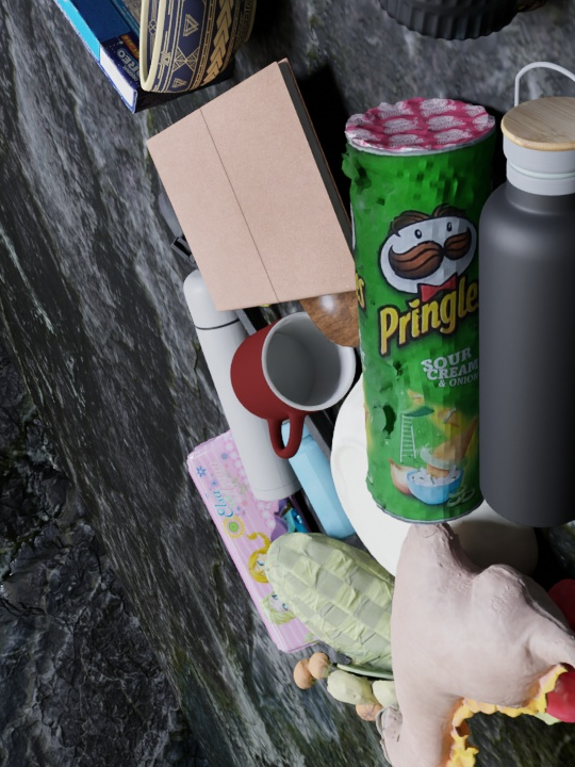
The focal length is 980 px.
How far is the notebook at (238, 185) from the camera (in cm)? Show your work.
Edge pixels: (257, 71), (345, 292)
Real size parallel to the image plane: about 16.2 cm
Size in the image = sqrt((345 - 257)^2 + (292 - 71)^2) = 238 px
Depth = focal length * real size / size in the image = 980 * 16.2 / 238 = 66.7 cm
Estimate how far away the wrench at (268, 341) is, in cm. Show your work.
Edge pixels: (159, 207), (351, 380)
Real size parallel to the image plane: about 21.2 cm
Size in the image = sqrt((351 - 159)^2 + (380 - 207)^2) = 258 px
Depth = focal length * real size / size in the image = 980 * 21.2 / 258 = 80.5 cm
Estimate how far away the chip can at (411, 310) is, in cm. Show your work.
Edge pixels: (422, 98), (406, 521)
Real size parallel to the image plane: about 22.4 cm
Size in the image = sqrt((422 - 406)^2 + (521 - 98)^2) = 423 px
Depth = focal length * real size / size in the image = 980 * 22.4 / 423 = 51.9 cm
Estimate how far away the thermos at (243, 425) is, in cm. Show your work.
Edge pixels: (199, 271), (279, 500)
Real size parallel to the image plane: about 21.9 cm
Size in the image = sqrt((279 - 199)^2 + (500 - 271)^2) = 243 px
Depth = focal length * real size / size in the image = 980 * 21.9 / 243 = 88.3 cm
